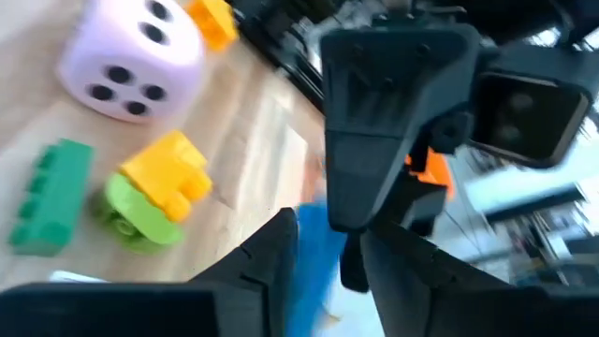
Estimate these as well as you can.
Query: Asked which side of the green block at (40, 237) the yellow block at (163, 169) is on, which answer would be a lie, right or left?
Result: left
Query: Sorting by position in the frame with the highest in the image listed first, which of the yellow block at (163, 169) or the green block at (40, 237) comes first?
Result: the yellow block
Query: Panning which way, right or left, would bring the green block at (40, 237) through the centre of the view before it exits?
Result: left
